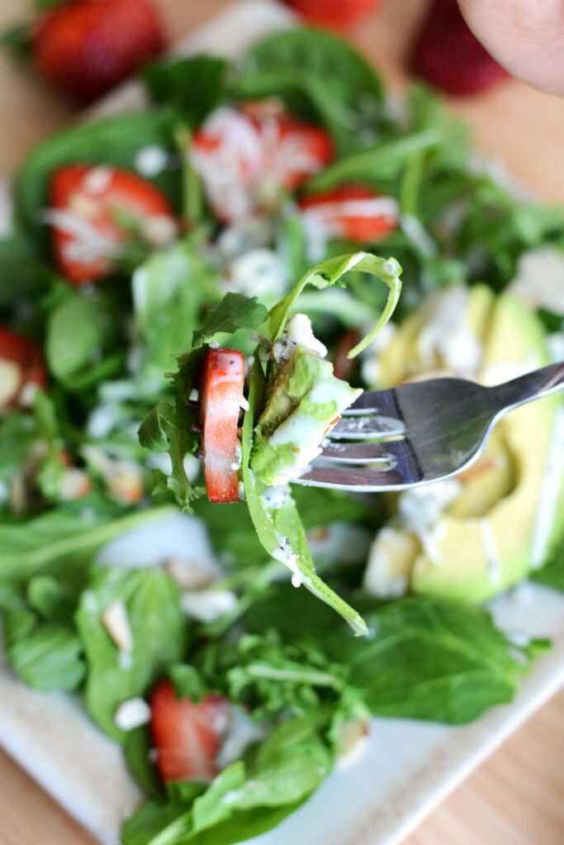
> Next: the spinach leaf at column 432, row 661 or the strawberry slice at column 221, row 422, which is closer to the camera? Tell me briefly.
The strawberry slice is closer to the camera.
> Tell me the distance from the viewpoint to the sliced avocado at column 297, row 416. Tell me briefly.
24.6 cm or so.
> distance camera the arugula leaf at column 284, row 519
Tell me briefly.
Somewhere near 26.9 cm.
> How long would a straight line from the green leafy vegetable at column 145, row 634 to the spinach leaf at column 432, row 661 be? Tell me briefly.
My estimate is 7.4 cm.
